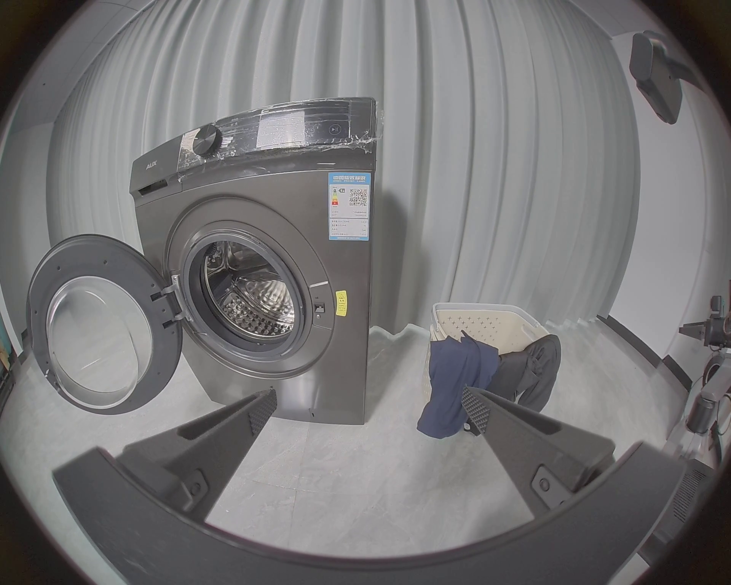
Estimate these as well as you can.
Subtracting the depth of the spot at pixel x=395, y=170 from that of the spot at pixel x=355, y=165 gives -46.8cm.
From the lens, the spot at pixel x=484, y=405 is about 7.6cm away.
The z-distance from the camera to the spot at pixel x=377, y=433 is 56.5cm.
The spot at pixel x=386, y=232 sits 86.3cm from the camera.
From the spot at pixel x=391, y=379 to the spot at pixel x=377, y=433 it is 24.8cm.
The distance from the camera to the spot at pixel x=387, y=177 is 77.6cm.
